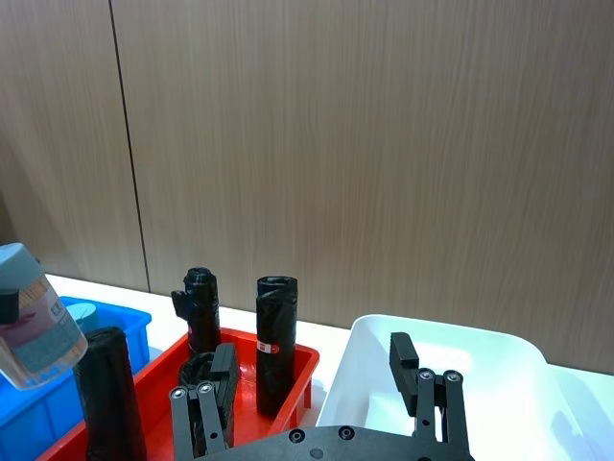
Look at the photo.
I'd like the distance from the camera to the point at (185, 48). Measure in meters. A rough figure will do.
0.58

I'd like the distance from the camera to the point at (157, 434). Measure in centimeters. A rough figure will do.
42

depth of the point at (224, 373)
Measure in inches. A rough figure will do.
6

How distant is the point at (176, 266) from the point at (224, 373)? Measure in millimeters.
602

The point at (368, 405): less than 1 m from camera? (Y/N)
Y.

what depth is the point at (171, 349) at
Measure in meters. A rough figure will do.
0.46

